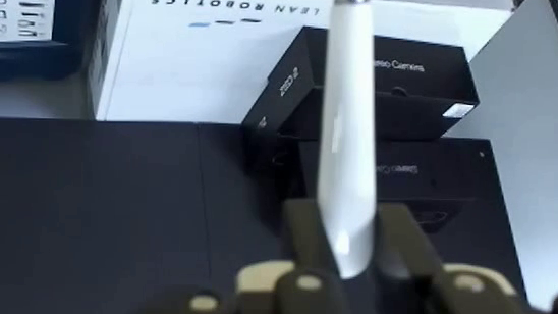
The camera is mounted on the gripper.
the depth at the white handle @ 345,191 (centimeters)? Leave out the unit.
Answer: 16.0
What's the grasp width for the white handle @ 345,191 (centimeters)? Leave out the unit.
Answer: 1.1
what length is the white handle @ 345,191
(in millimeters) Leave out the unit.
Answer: 59
